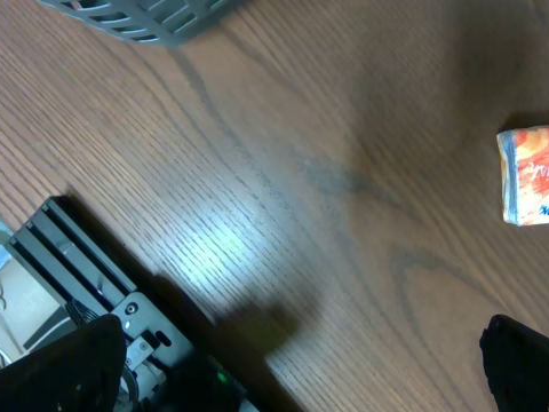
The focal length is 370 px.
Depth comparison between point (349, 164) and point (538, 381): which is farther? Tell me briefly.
Point (349, 164) is farther.
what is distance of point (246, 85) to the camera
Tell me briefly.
Estimated at 311 mm.
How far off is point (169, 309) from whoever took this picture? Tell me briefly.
About 333 mm from the camera.
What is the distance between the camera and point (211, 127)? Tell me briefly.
318 mm or so.
